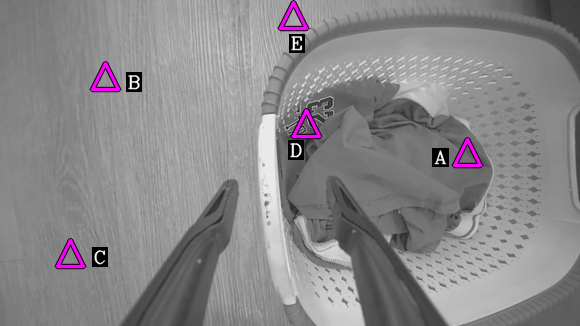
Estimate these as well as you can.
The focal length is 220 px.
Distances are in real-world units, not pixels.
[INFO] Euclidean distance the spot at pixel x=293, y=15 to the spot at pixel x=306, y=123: 16 centimetres.
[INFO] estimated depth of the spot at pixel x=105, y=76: 26 centimetres.
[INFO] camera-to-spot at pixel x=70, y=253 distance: 25 centimetres.
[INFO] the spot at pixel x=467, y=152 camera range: 26 centimetres.
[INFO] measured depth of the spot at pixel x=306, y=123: 25 centimetres.
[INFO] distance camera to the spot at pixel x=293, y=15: 30 centimetres.
